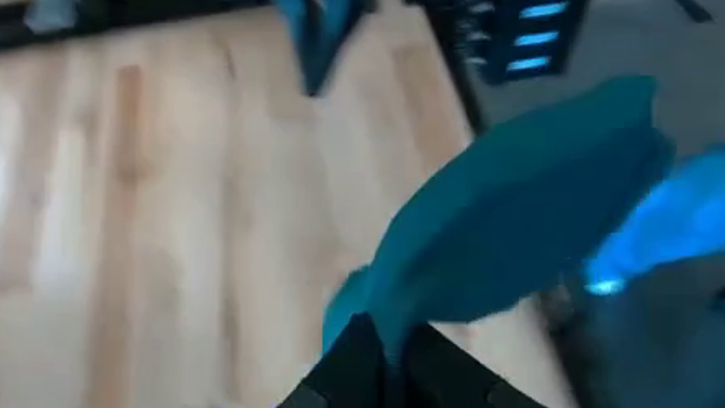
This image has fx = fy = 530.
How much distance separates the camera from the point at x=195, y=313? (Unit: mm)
425 mm
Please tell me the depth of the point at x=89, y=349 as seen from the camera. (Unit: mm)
407 mm
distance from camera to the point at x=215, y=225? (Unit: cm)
47.5 cm
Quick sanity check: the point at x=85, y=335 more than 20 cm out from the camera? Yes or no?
yes
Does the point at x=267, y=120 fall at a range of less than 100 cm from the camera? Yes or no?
yes
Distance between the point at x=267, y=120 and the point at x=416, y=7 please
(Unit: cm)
24.5 cm
